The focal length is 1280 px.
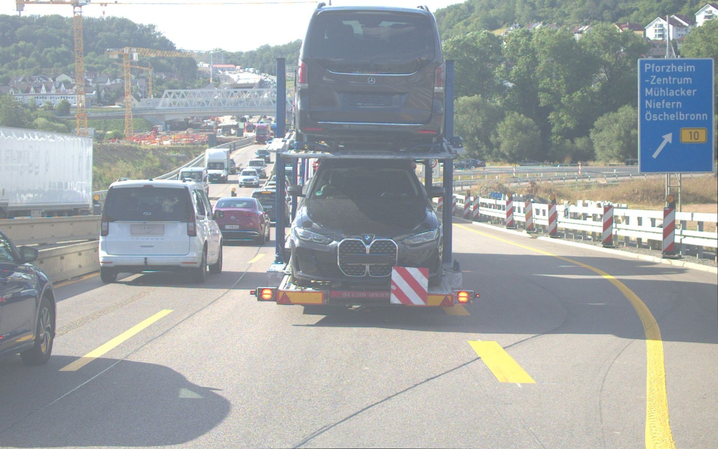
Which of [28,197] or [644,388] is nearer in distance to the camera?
[644,388]

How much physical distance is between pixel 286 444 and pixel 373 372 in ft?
10.5

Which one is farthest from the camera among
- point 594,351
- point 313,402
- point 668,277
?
point 668,277

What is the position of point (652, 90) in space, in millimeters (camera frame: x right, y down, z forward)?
(7646, -3316, 33115)

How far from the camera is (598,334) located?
1439cm

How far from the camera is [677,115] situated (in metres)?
33.6

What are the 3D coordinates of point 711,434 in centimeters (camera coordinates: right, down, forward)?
(233, 140, 840)

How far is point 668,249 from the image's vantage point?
33163 mm

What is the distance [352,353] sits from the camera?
12.3m

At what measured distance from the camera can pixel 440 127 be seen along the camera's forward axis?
15.3 metres

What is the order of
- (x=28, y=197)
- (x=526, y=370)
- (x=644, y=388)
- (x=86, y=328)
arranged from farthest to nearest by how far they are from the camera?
(x=28, y=197)
(x=86, y=328)
(x=526, y=370)
(x=644, y=388)

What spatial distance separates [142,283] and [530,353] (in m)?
10.7

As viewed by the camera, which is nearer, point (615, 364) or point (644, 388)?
point (644, 388)

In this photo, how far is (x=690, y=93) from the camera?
110ft

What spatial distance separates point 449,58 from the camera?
50.0 feet

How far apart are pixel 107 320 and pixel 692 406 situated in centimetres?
805

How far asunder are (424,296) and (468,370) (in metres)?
3.49

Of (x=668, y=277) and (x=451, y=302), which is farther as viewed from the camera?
(x=668, y=277)

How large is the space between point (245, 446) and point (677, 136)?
90.7ft

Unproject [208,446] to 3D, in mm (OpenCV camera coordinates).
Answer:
(-888, 1351, 7677)

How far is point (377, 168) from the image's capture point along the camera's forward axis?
16.5 meters

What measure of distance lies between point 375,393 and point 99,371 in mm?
2545

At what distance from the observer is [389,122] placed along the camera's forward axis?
1528 centimetres
